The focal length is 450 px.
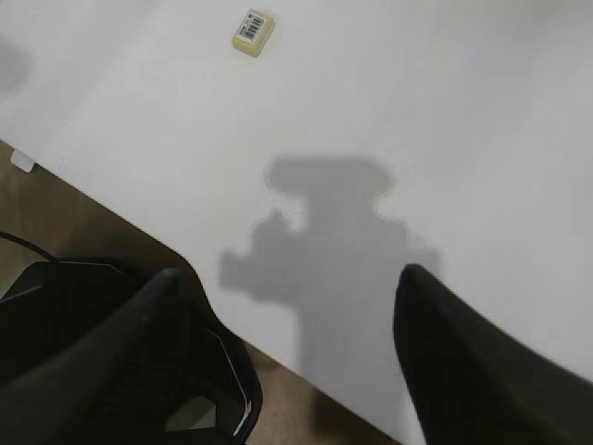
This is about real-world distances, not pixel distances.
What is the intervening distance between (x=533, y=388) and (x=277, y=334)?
244 millimetres

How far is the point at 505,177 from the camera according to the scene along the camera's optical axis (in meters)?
0.330

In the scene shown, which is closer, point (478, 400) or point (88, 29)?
point (478, 400)

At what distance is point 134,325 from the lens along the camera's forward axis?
0.088 m

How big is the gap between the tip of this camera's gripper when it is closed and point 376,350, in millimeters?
196

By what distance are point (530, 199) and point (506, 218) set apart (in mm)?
23

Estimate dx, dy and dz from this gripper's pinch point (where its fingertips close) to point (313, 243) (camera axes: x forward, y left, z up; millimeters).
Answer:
(195, -12, -1)

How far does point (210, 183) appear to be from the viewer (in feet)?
1.075

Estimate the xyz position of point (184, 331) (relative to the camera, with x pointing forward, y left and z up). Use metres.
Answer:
(0.116, 0.029, -0.032)

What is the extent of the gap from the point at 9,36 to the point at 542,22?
42.1 centimetres

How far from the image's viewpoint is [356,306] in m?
0.304

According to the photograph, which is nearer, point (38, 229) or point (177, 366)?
point (177, 366)

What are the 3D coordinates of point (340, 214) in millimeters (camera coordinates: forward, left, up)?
(322, -30, -7)

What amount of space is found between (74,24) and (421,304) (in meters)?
0.371

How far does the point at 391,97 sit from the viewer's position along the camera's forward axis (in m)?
0.347

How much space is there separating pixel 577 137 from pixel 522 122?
41 millimetres

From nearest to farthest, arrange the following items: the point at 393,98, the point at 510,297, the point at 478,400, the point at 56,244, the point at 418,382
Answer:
the point at 478,400
the point at 418,382
the point at 510,297
the point at 393,98
the point at 56,244

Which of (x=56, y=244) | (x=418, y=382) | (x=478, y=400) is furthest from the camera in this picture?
(x=56, y=244)

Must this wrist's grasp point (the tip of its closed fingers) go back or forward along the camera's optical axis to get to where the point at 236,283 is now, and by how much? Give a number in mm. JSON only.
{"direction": "forward", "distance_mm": 187}

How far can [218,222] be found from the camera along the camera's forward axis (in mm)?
320

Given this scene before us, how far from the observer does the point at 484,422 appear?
7.2 centimetres

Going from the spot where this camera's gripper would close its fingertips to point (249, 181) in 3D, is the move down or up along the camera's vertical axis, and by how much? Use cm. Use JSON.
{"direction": "up", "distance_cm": 4.3}

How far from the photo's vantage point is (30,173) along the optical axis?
41.22 inches

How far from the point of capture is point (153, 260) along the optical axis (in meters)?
1.000

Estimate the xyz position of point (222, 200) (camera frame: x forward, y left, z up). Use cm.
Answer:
(32.4, 5.4, 0.3)

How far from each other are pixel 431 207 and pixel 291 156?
0.350 ft

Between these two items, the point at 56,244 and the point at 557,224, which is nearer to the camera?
the point at 557,224
